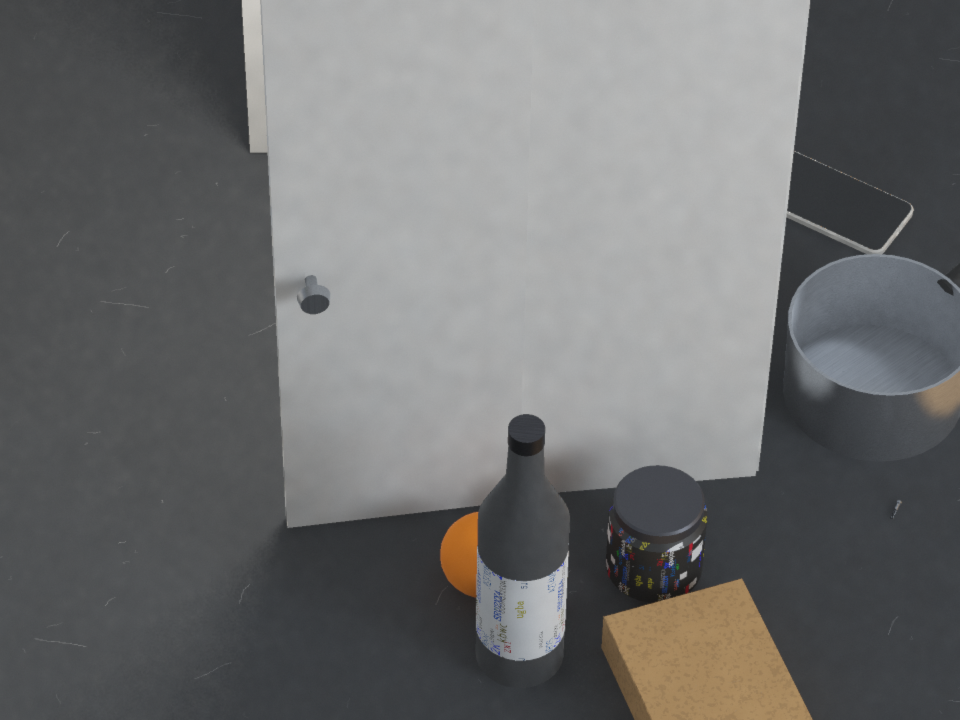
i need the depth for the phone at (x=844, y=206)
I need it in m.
3.39

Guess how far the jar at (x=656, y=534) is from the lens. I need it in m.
3.01

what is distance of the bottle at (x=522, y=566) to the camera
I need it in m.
2.90

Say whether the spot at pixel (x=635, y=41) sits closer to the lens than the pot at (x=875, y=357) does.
Yes.

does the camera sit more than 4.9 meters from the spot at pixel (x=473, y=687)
No.

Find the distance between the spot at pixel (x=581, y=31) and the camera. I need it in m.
2.74

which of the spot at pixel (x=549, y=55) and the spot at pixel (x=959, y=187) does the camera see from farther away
spot at pixel (x=959, y=187)

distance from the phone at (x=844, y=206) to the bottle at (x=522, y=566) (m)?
0.67

